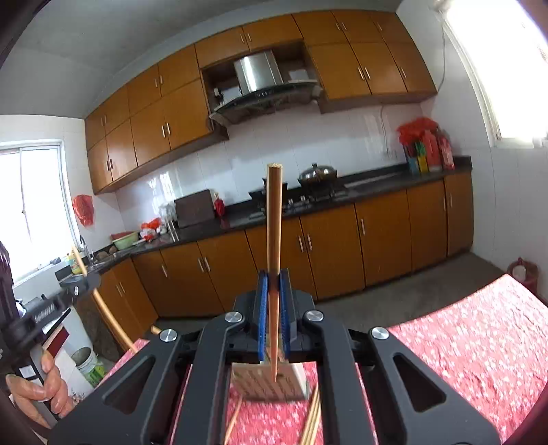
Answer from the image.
Which would the camera see as farther away: pixel (x=139, y=198) or pixel (x=295, y=125)? Reply in plain English.
Depth comparison of pixel (x=139, y=198) and pixel (x=295, y=125): the farther is pixel (x=139, y=198).

Is pixel (x=394, y=201) in excess of 1.8 m from the lens? (Y/N)
N

Who's farther from the camera here, pixel (x=357, y=66) or pixel (x=220, y=216)? Reply in plain English.
Comparing pixel (x=220, y=216) and pixel (x=357, y=66), the more distant object is pixel (x=220, y=216).

Can you estimate how far pixel (x=220, y=216) is from pixel (x=295, y=125)? In m, please. A rough figure will do. Reply in plain English.
Going straight from pixel (x=295, y=125) to pixel (x=220, y=216) covers 1.1 m.

Depth reading at pixel (x=187, y=299)? In m, please. A rough figure will do. Reply in plain English.
The distance from the camera to pixel (x=187, y=299) is 1.6 m.

